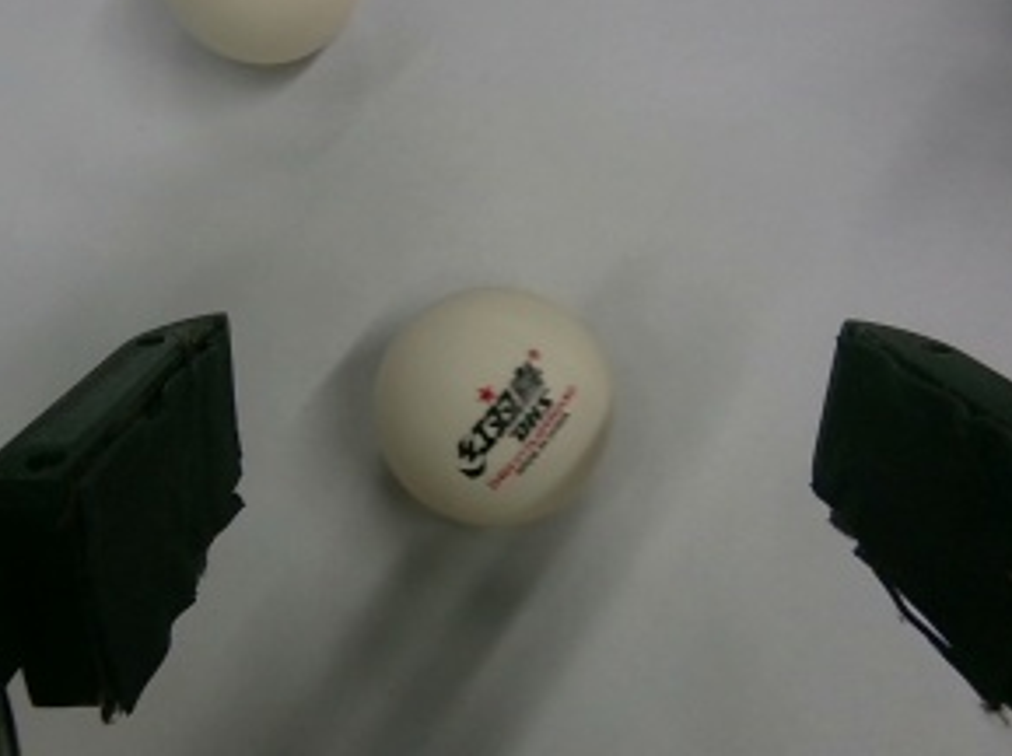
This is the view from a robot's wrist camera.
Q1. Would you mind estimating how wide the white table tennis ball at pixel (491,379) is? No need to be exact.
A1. 4 cm

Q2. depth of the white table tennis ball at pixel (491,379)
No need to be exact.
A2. 11 cm

